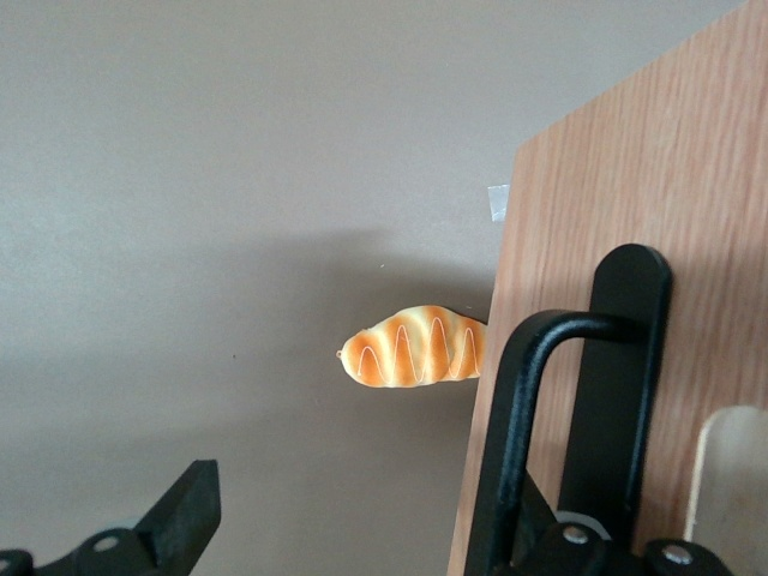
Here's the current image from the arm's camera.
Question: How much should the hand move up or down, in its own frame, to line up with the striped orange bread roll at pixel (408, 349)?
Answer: Down by 20 mm.

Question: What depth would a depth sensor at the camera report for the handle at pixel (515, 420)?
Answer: Approximately 120 mm.

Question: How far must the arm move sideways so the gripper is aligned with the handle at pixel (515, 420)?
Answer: Right by 45 mm.

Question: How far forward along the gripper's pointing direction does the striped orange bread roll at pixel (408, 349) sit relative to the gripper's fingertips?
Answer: Approximately 187 mm.

